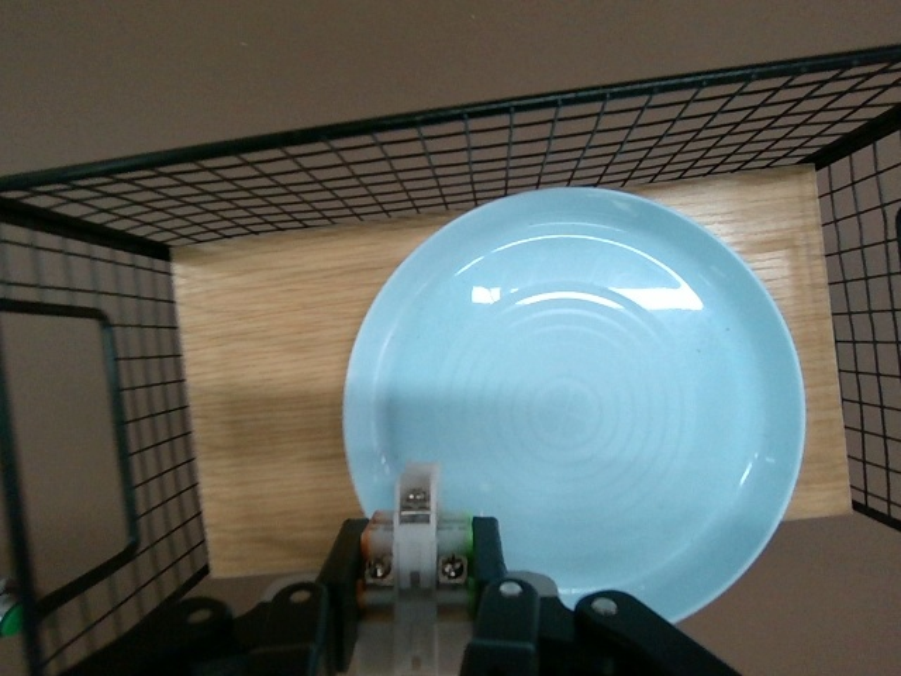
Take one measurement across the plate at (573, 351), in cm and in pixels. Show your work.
Physical span ≈ 17.9 cm
Edges: (377, 294), (793, 488)
Span in the image = √((793 − 377)² + (488 − 294)²) = 459 px
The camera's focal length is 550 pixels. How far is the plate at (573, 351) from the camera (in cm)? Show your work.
Depth = focal length × physical span / span in the image = 550 × 17.9 / 459 = 21.4 cm
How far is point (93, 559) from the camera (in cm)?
41.9
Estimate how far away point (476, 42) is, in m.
0.40
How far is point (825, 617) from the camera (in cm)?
39.3
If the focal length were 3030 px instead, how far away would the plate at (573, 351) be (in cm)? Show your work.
Depth = focal length × physical span / span in the image = 3030 × 17.9 / 459 = 118.2 cm
